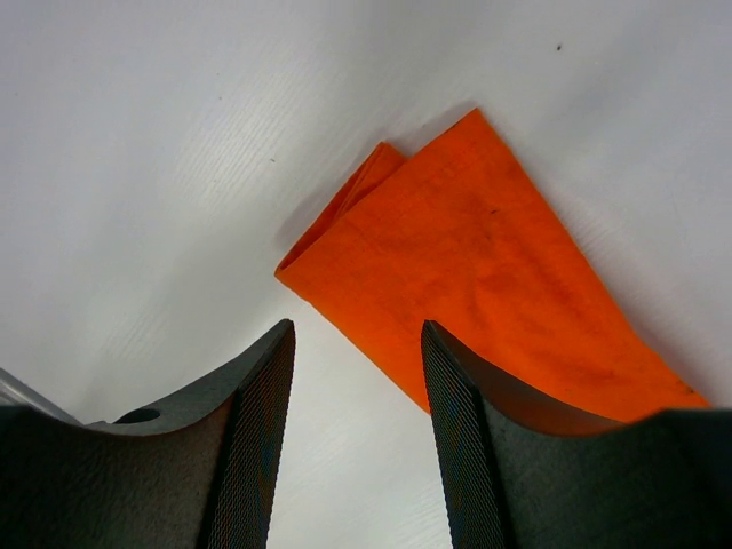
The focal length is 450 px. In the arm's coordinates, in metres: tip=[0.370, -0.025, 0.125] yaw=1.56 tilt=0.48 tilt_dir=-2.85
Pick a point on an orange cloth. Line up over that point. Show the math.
Orange cloth: pixel (443, 235)
Going straight down, the gripper lands at: (387, 236)
Offset right in the image ≈ 0.029 m
Offset up in the image ≈ 0.001 m
Image right, in the arm's axes = (cos(yaw), sin(yaw)) = (cos(1.56), sin(1.56)) = (0.011, 1.000)
Image up, in the arm's axes = (-sin(yaw), cos(yaw)) = (-1.000, 0.011)
Move = offset right × image right + offset up × image up = 0.029 × (0.011, 1.000) + 0.001 × (-1.000, 0.011) = (-0.001, 0.029) m
New position = tip + move = (0.370, -0.025) + (-0.001, 0.029) = (0.369, 0.004) m
Length of the move = √((-0.001)² + 0.029²) = 0.029 m
Lined up before moving (within 0.02 m)? 0.029 ≥ 0.02, so no
